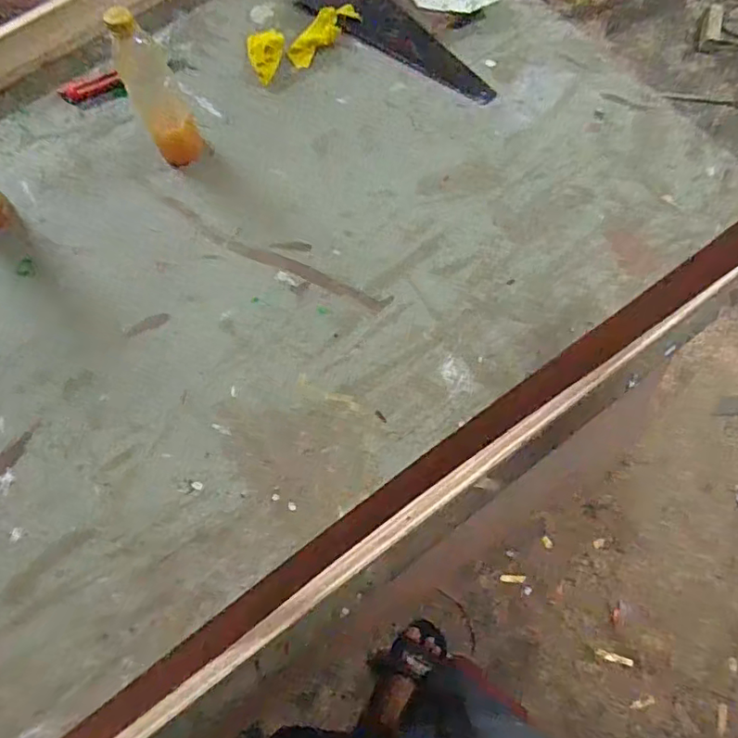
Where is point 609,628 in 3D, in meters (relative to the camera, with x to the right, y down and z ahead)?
(0.561, 0.604, 1.309)

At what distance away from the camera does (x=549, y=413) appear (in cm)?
54.6

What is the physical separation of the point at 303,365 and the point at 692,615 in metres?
1.189

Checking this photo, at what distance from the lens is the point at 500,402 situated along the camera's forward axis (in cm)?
48.9

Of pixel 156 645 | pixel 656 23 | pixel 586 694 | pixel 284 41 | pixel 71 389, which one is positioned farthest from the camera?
pixel 656 23

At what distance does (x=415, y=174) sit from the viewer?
730 mm

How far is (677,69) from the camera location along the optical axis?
1.856 meters

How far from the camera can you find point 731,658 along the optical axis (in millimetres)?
1262

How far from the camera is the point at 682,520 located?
137.3 centimetres

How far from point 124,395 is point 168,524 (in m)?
0.162

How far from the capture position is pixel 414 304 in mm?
664

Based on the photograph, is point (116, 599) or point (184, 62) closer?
point (116, 599)

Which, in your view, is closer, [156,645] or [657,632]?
[156,645]

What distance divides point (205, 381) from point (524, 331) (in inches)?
14.57

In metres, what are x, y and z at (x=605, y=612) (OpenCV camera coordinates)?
(0.556, 0.571, 1.316)

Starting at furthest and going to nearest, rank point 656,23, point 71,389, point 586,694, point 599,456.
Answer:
point 656,23 > point 599,456 > point 586,694 > point 71,389

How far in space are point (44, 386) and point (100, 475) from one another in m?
0.145

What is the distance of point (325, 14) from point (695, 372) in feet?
4.197

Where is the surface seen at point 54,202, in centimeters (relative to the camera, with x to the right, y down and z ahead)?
(-42.3, -22.4, 75.4)

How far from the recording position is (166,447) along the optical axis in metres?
0.620

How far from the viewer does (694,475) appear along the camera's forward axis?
1404 millimetres

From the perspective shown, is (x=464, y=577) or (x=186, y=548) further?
(x=464, y=577)

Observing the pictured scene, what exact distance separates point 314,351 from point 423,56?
18.38 inches
